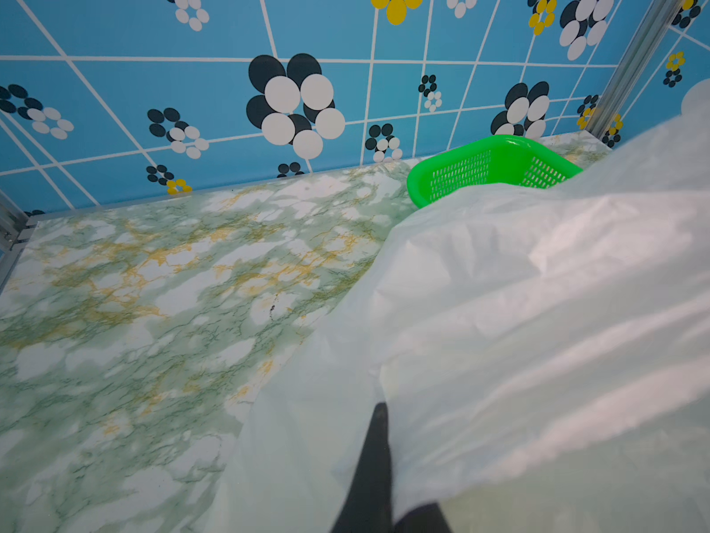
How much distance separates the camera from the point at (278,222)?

494 millimetres

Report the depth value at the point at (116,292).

427 millimetres

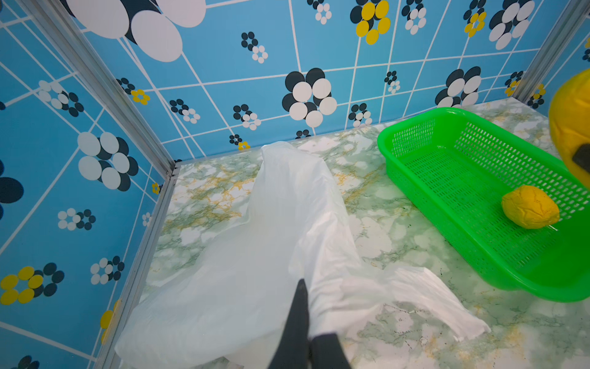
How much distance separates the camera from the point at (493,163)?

474 millimetres

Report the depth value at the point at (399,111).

687 millimetres

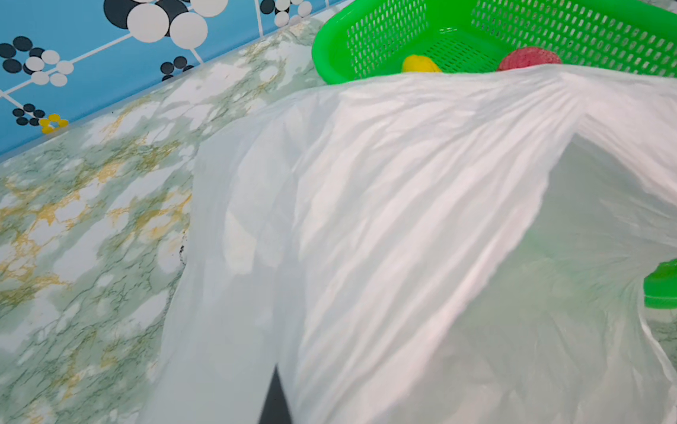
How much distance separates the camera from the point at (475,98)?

105 millimetres

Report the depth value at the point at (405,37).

501 millimetres

